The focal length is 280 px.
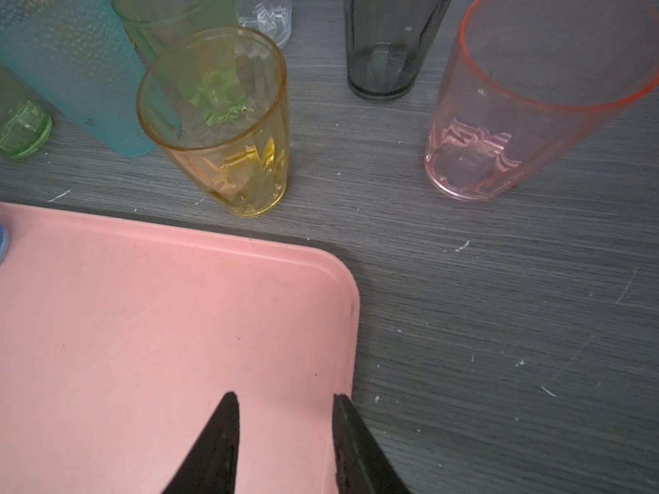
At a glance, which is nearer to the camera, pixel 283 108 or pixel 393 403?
pixel 283 108

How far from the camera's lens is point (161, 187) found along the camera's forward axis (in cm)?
22.2

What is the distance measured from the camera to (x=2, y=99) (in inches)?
8.09

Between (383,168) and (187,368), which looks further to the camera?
(383,168)

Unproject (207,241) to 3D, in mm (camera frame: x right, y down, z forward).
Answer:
(-94, -4, 200)

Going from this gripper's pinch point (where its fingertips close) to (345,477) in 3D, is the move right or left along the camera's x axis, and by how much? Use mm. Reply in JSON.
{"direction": "right", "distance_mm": 19}

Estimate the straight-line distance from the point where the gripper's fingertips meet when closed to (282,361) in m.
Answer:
0.087

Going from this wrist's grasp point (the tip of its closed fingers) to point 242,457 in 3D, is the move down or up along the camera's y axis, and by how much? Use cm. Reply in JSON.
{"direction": "down", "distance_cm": 6.7}

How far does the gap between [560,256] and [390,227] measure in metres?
0.106

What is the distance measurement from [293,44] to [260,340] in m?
0.269

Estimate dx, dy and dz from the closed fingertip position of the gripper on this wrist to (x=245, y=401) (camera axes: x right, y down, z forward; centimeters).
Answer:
(-3.9, 4.1, 7.5)

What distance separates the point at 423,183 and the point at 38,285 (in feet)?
1.030

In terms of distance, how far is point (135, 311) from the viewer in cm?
18.5

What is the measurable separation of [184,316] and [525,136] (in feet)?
0.720

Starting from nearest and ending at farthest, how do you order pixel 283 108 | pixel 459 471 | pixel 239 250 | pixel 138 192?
1. pixel 283 108
2. pixel 459 471
3. pixel 239 250
4. pixel 138 192

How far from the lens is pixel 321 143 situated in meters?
0.235

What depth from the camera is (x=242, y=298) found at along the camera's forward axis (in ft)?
0.622

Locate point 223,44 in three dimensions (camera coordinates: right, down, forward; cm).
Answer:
(-6.2, -10.9, 15.1)

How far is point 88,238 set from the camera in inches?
8.05

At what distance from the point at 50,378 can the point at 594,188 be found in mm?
401

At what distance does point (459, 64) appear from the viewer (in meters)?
0.144

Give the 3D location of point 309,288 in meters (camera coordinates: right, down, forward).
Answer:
(-0.015, 0.027, 0.192)

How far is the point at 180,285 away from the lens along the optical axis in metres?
0.192

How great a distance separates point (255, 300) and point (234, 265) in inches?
1.19

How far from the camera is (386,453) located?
0.163 metres

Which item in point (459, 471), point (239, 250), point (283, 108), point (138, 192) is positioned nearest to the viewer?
point (283, 108)

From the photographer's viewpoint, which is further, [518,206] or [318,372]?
[518,206]
